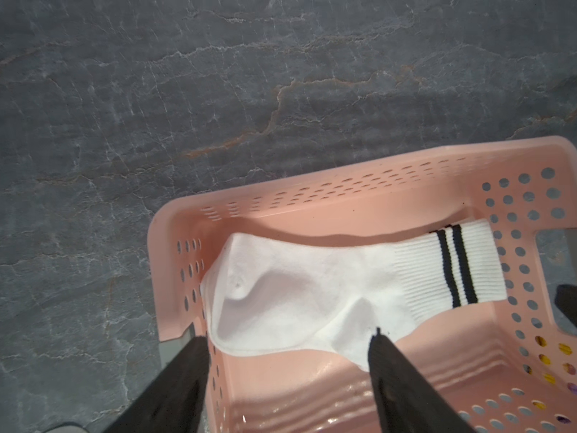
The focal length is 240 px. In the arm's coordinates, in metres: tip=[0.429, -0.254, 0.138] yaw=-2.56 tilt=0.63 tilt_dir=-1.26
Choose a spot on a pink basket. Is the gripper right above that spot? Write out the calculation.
Pink basket: pixel (523, 377)
Where the gripper would land: (262, 304)
Gap right in the picture ≈ 0.243 m
Gap up in the picture ≈ -0.075 m
Picture right, in the arm's axes = (cos(yaw), sin(yaw)) = (cos(-2.56), sin(-2.56)) = (-0.836, -0.549)
Picture up, in the arm's axes = (-sin(yaw), cos(yaw)) = (0.549, -0.836)
Move = gap right × picture right + gap up × picture up = 0.243 × (-0.836, -0.549) + (-0.075) × (0.549, -0.836) = (-0.244, -0.071) m
Goal = tip + move = (0.429, -0.254) + (-0.244, -0.071) = (0.185, -0.325) m
Length of the move = √((-0.244)² + (-0.071)²) = 0.254 m
Lined up (within 0.02 m)? 0.254 ≥ 0.02, so no
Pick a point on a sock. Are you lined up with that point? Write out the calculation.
Sock: pixel (289, 296)
Where the gripper would land: (262, 304)
Gap right in the picture ≈ 0.022 m
Gap up in the picture ≈ 0.004 m
Picture right, in the arm's axes = (cos(yaw), sin(yaw)) = (cos(-2.56), sin(-2.56)) = (-0.836, -0.549)
Picture up, in the arm's axes = (-sin(yaw), cos(yaw)) = (0.549, -0.836)
Move = gap right × picture right + gap up × picture up = 0.022 × (-0.836, -0.549) + 0.004 × (0.549, -0.836) = (-0.016, -0.015) m
Goal = tip + move = (0.429, -0.254) + (-0.016, -0.015) = (0.413, -0.269) m
Length of the move = √((-0.016)² + (-0.015)²) = 0.022 m
Lined up (within 0.02 m)? 0.022 ≥ 0.02, so no
